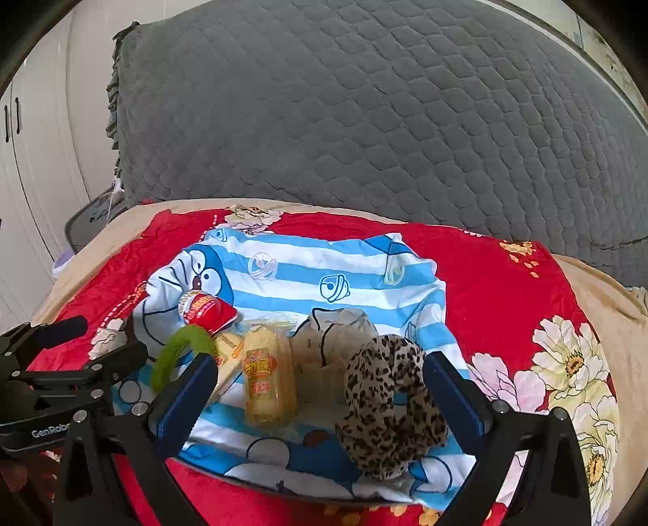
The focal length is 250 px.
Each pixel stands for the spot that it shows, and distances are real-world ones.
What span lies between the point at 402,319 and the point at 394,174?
30.4cm

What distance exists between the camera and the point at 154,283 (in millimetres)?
241

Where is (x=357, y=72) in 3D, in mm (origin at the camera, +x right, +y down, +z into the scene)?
(64, -377, 323)

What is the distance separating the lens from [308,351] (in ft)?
0.639

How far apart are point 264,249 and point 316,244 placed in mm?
63

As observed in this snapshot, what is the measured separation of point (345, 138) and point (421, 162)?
149 mm

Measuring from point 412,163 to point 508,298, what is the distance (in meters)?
0.293

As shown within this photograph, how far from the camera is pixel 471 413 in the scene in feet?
0.209

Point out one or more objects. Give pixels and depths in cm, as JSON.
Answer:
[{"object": "blue-striped cartoon cloth", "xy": [324, 267], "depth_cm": 27.6}, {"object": "leopard-print scrunchie", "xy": [389, 401], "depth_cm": 13.2}, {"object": "grey quilted backrest", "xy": [365, 113], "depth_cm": 36.9}, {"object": "yellow snack packet", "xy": [267, 376], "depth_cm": 17.4}]

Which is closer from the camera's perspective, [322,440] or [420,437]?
[420,437]

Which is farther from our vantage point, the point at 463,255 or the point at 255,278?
the point at 463,255

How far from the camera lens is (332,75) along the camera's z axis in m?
0.334

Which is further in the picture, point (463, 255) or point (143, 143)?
point (143, 143)

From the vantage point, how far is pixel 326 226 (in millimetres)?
396

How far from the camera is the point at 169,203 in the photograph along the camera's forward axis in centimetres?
49.9

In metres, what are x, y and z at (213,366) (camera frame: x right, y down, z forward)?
(-0.049, 0.038, 0.101)

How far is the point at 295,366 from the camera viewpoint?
0.193 m

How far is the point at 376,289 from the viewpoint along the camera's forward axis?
27.7 centimetres
